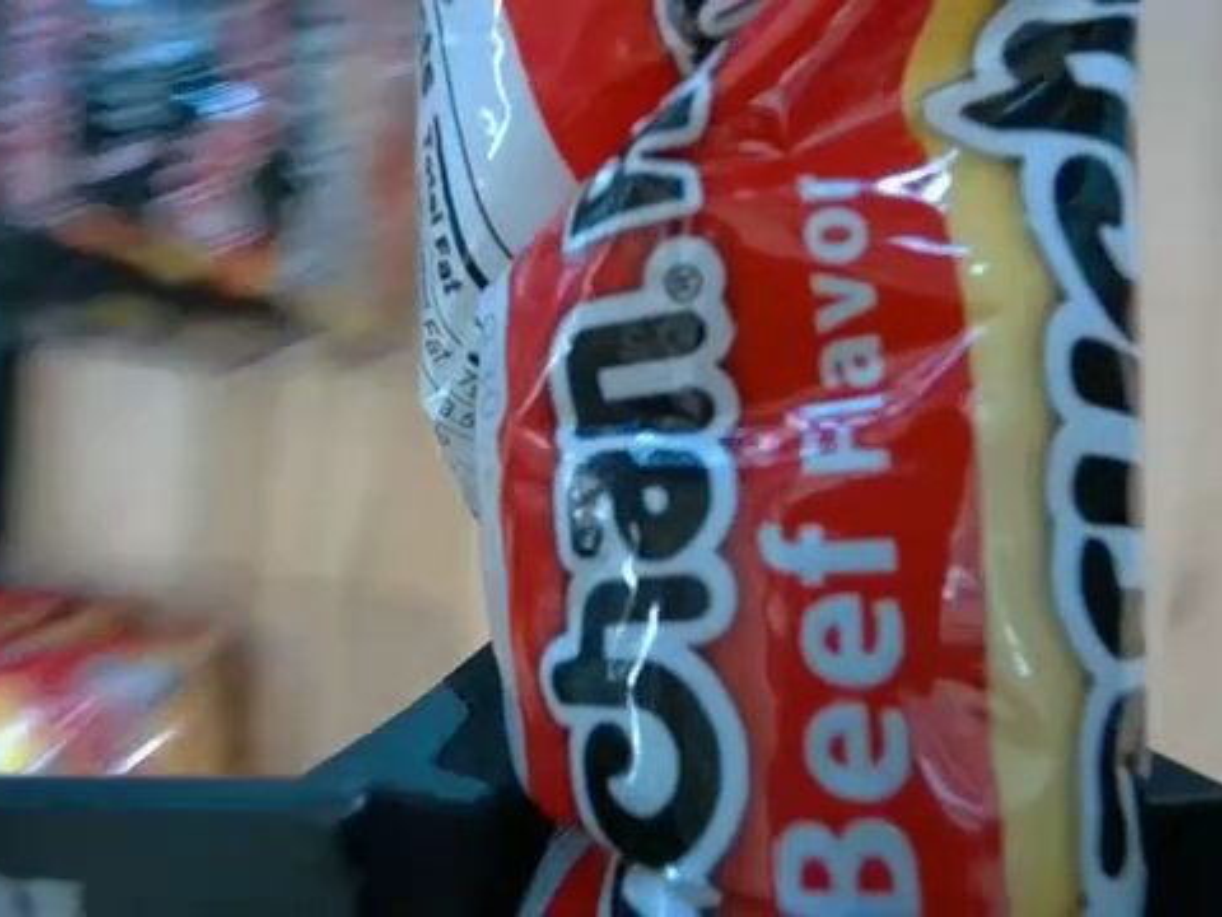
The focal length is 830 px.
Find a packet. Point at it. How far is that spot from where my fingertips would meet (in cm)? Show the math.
Where the fingertips would meet: at (699, 610), depth ≈ 11.0 cm
Packet: at (805, 345), depth ≈ 5.7 cm
Ahead = object depth − fingertip depth = 5.7 − 11.0 = -5.3 cm
Right of the fingertips ≈ 0.2 cm
Down from the fingertips ≈ -2.7 cm
Total distance = √(ahead² + right² + down²) = √((-5.3)² + 0.2² + (-2.7)²) = 6.0 cm
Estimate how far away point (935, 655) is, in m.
0.05
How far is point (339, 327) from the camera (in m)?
0.30
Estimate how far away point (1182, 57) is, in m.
0.25
